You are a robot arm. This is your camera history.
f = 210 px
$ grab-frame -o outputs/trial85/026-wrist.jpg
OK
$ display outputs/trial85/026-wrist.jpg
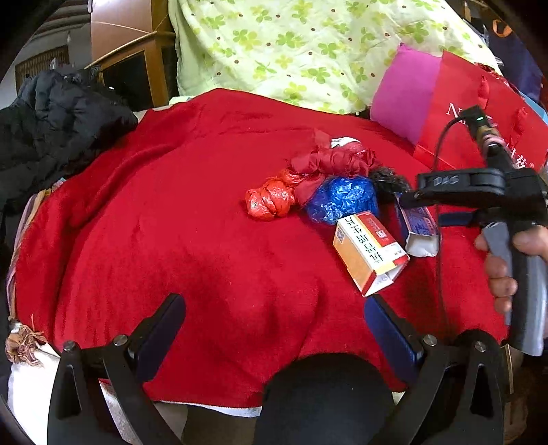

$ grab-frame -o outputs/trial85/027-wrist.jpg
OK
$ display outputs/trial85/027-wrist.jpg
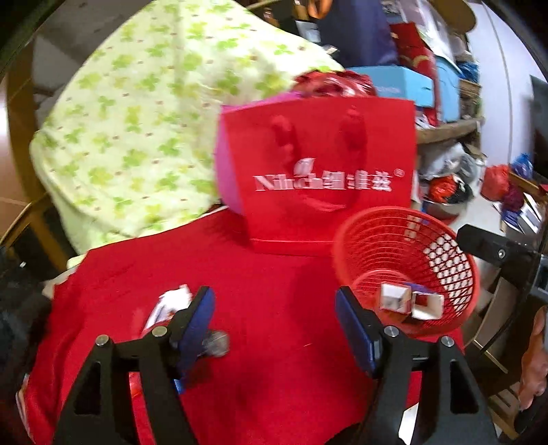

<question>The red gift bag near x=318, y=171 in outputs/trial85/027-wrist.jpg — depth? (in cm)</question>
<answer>35.9</answer>
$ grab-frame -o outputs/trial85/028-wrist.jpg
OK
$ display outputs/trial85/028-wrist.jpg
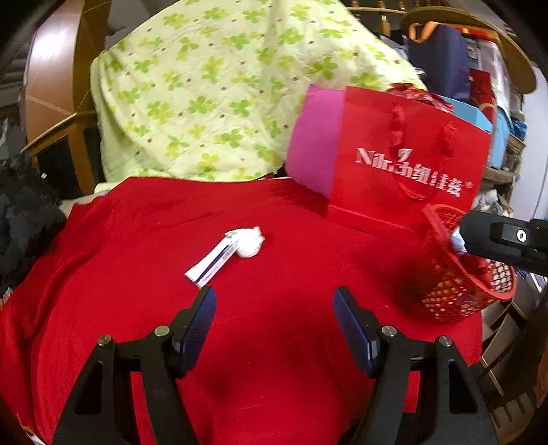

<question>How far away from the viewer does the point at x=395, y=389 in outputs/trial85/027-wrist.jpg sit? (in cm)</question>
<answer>4.3</answer>
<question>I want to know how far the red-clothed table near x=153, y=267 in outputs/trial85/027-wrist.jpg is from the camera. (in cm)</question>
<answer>56.6</answer>
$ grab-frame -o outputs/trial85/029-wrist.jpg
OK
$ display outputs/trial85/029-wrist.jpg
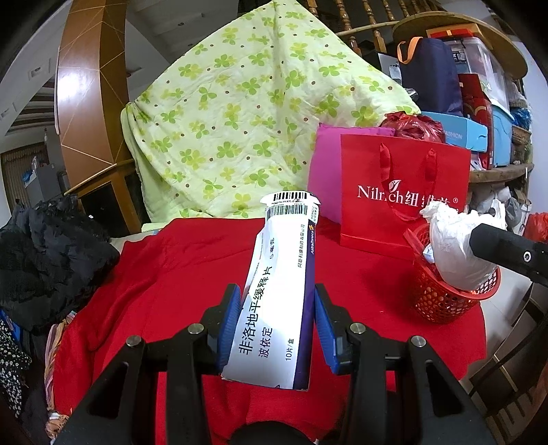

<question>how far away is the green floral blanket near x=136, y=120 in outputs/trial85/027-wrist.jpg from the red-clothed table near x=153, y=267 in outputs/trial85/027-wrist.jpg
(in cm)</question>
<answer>71.6</answer>
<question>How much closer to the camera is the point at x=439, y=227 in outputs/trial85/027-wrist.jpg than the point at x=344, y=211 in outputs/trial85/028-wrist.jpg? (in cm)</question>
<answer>19.8</answer>
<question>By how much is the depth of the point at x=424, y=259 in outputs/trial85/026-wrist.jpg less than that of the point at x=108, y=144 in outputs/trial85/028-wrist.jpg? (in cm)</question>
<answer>47.9</answer>
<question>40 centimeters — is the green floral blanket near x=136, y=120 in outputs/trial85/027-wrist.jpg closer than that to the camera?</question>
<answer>no</answer>
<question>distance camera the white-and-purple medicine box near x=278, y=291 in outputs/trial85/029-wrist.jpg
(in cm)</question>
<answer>10.8</answer>
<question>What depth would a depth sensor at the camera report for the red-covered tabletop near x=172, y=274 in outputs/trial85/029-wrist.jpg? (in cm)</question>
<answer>64.9</answer>
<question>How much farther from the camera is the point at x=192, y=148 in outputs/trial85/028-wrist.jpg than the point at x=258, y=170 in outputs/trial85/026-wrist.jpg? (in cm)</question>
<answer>42.0</answer>
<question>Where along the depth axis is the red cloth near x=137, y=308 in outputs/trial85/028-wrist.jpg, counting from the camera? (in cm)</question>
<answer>30.0</answer>
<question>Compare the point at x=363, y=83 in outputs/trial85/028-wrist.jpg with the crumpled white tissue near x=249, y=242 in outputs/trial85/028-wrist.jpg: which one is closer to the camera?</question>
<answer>crumpled white tissue near x=249, y=242 in outputs/trial85/028-wrist.jpg</answer>
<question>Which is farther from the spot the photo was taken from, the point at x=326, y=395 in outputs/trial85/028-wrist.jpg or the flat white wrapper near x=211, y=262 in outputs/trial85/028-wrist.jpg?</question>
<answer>flat white wrapper near x=211, y=262 in outputs/trial85/028-wrist.jpg</answer>
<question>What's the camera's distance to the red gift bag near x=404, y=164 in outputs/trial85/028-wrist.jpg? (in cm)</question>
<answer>36.6</answer>
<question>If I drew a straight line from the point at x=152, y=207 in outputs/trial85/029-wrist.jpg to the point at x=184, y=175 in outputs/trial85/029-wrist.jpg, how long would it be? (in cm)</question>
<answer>30.8</answer>
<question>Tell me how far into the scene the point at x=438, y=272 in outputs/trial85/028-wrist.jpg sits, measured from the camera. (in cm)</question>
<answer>25.7</answer>
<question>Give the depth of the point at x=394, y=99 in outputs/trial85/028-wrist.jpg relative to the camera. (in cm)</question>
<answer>30.3</answer>
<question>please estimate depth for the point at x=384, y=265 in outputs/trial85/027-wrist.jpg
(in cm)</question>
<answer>38.6</answer>
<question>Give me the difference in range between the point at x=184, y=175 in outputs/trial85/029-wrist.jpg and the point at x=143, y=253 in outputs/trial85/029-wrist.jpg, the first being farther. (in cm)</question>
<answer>30.1</answer>
